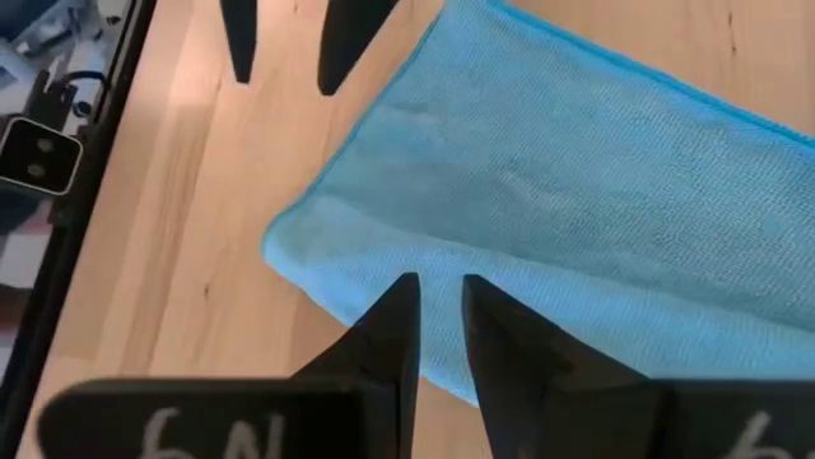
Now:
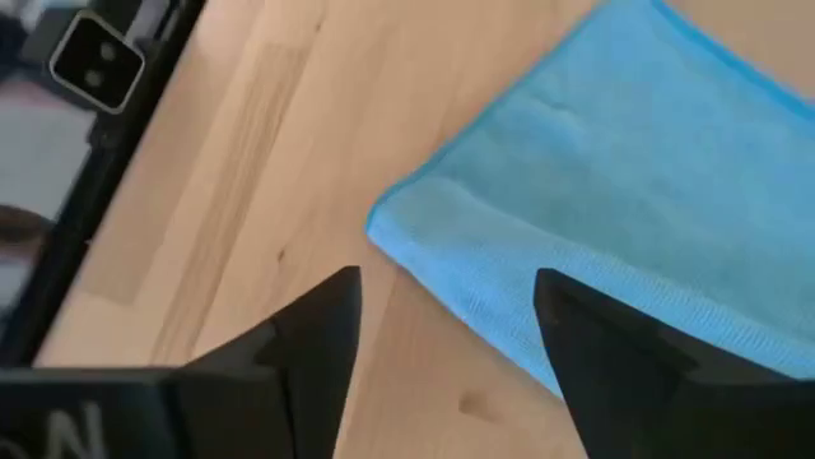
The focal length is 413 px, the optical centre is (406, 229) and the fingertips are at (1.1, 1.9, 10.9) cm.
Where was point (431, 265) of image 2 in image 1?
[314, 281]
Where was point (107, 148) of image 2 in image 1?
[65, 224]
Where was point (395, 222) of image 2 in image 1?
[282, 245]
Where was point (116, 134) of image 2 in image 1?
[70, 212]
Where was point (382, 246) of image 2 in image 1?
[277, 270]
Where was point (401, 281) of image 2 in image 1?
[301, 302]
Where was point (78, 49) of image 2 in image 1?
[16, 148]
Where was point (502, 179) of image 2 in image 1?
[374, 187]
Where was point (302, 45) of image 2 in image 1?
[208, 103]
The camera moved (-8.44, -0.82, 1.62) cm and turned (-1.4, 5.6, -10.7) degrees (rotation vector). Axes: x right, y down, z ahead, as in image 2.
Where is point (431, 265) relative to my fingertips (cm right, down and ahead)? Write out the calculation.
In image 1: (314, 281)
Lens distortion: small
With the camera's turn undone = (314, 281) rotated by (1.4, -5.6, 10.7) degrees = (264, 250)
Disparity in x = 264 - 431 = -167 px
Pixels from centre = 264 - 406 = -142 px
Depth = (focal length · move right - pixels from centre · move ahead) / disparity = (413 · (-8.44) - (-142) · 1.62) / (-167) = (-3485.72 - (-230.04)) / (-167) = -3255.68 / (-167) = 19.5 cm
Right of the camera = (x - centre x) · depth / focal length = (431 - 406) · 19.5 / 413 = 1.2 cm
Down from the camera = (y - centre y) · depth / focal length = (265 - 229) · 19.5 / 413 = 1.7 cm
Offset = (right, down, depth) - fingertips = (1.2, 1.7, 19.5) - (1.1, 1.9, 10.9) = (0.1, -0.2, 8.6) cm
Would closing now pinch that exact spot? no
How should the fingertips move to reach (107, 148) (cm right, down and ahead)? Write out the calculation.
In image 1: (65, 224)
Lens distortion: small
With the camera's turn undone = (65, 224) rotated by (1.4, -5.6, 10.7) degrees = (-1, 140)
Disparity in x = -1 - 107 = -108 px
Pixels from centre = -1 - 406 = -407 px
Depth = (focal length · move right - pixels from centre · move ahead) / disparity = (413 · (-8.44) - (-407) · 1.62) / (-108) = (-3485.72 - (-659.34)) / (-108) = -2826.38 / (-108) = 26.2 cm
Right of the camera ≈ -19.2 cm
Down from the camera ≈ -5.2 cm
Offset = (right, down, depth) - fingertips = (-19.2, -5.2, 26.2) - (1.1, 1.9, 10.9) = (-20.3, -7.1, 15.3) cm
Would closing now pinch that exact spot? no
